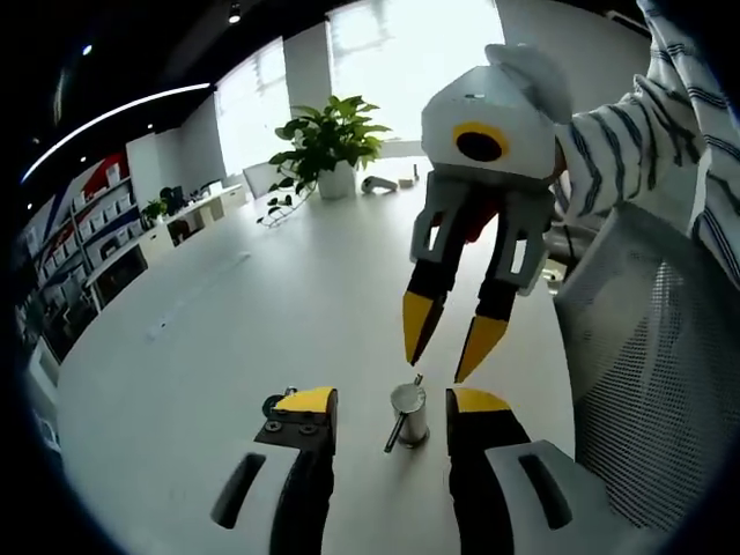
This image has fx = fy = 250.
Of point (356, 200) and point (348, 431), which one is farther from the camera?
Answer: I'd go with point (356, 200).
Of point (512, 120) and point (223, 239), which one is farther from the camera?
Answer: I'd go with point (223, 239).
Of point (237, 123) and point (385, 95), which one is farther from the camera?
Answer: I'd go with point (237, 123).
